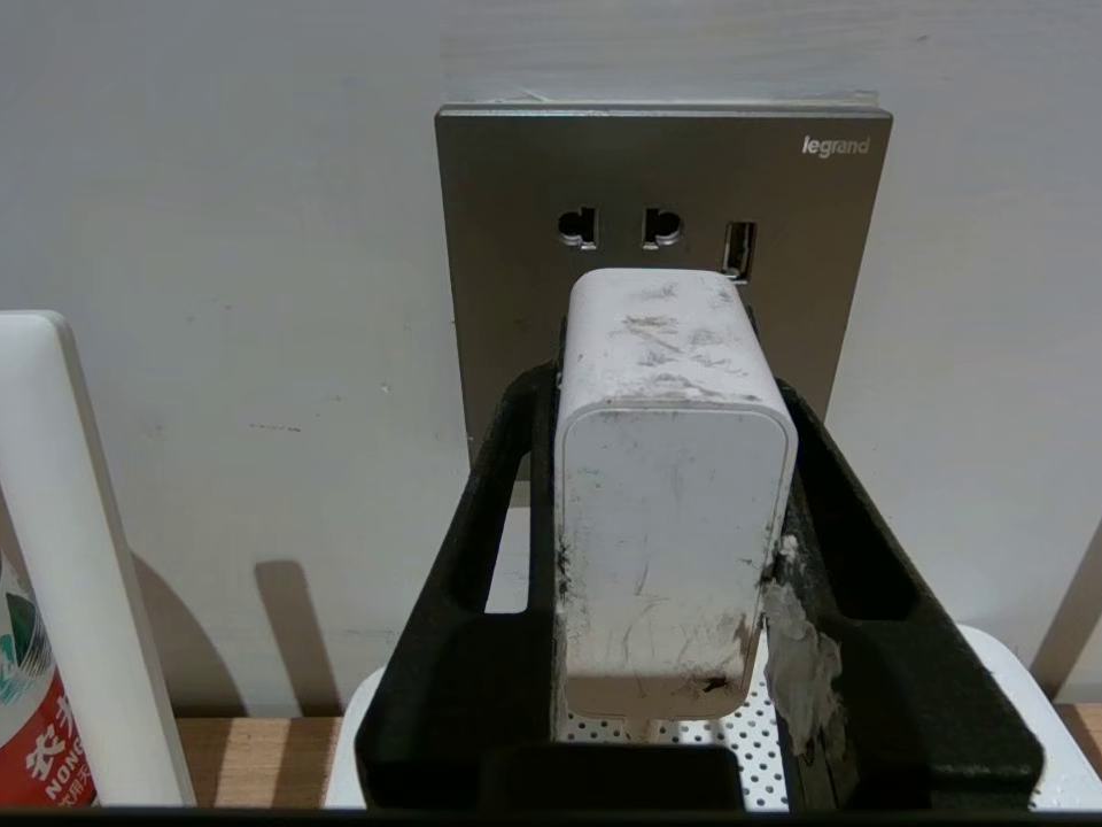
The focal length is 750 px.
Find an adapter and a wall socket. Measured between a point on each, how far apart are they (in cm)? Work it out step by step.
Adapter: pixel (674, 494), depth ≈ 9.4 cm
Wall socket: pixel (656, 174), depth ≈ 15.2 cm
Difference in the image plane ≈ 5.9 cm
Depth difference = 15.2 - 9.4 = 5.8 cm
Straight-line distance = √(difference in the image plane² + depth difference²) = √(5.9² + 5.8²) = 8.3 cm
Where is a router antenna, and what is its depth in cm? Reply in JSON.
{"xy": [59, 551], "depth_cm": 11.5}
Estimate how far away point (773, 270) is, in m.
0.17
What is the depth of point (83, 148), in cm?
15.1
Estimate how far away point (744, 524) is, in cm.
9.7
